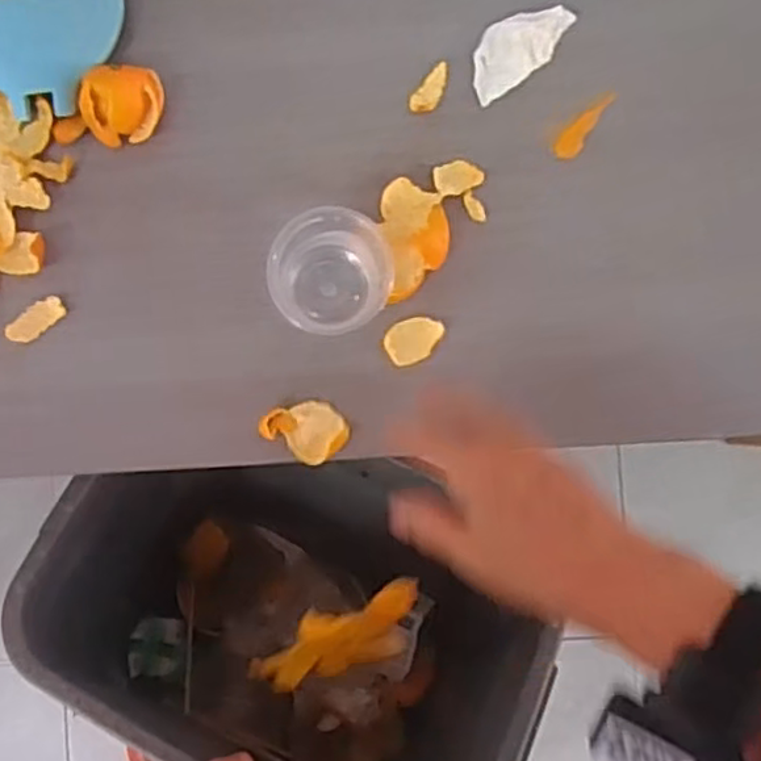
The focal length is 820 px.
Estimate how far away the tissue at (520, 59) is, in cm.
54.7
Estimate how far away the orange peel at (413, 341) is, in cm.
55.5
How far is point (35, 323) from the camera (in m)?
0.569
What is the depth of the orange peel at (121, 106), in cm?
55.3
